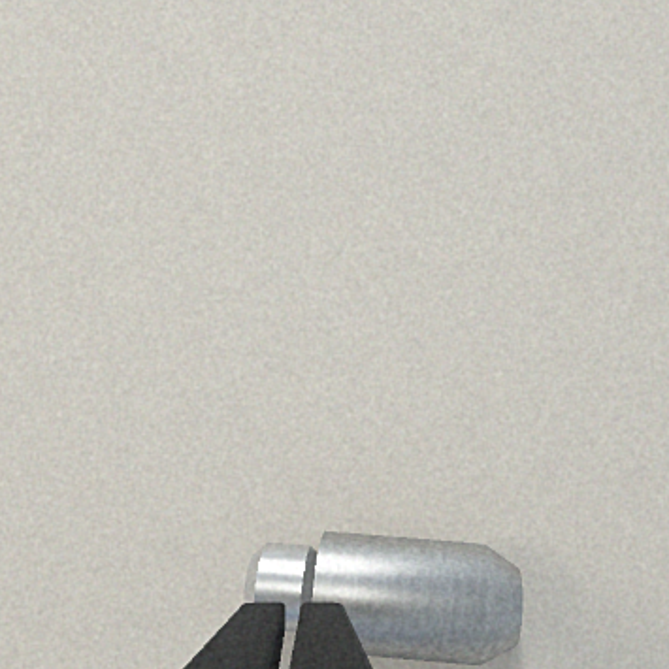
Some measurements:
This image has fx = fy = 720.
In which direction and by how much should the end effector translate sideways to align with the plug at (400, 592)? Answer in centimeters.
1.7 centimeters to the right, approximately.
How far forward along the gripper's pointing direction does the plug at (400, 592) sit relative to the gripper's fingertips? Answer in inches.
1.0 inches or so.
